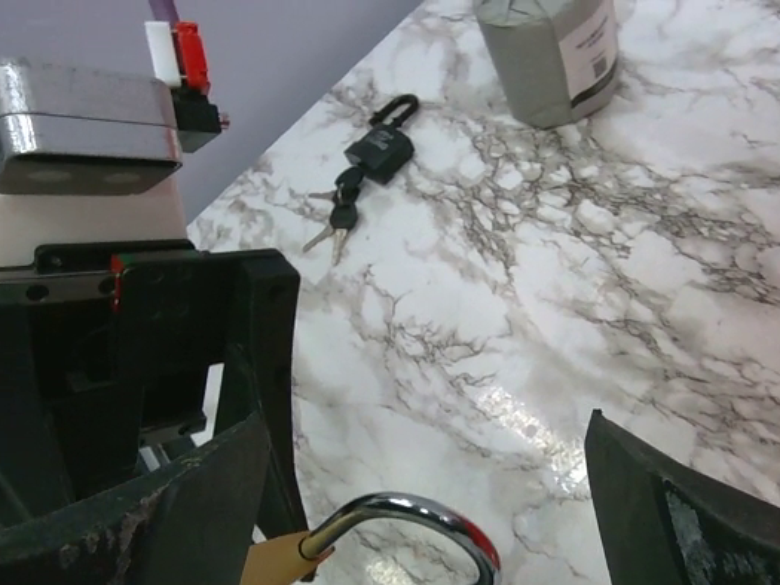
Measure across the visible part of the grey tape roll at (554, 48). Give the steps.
Physical span ≈ 10.5 cm
Edge pixels: (494, 63), (618, 63)
Span in the image = 618 - 494 = 124 px
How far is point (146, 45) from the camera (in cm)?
56.0
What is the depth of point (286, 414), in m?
0.23
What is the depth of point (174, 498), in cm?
10.0
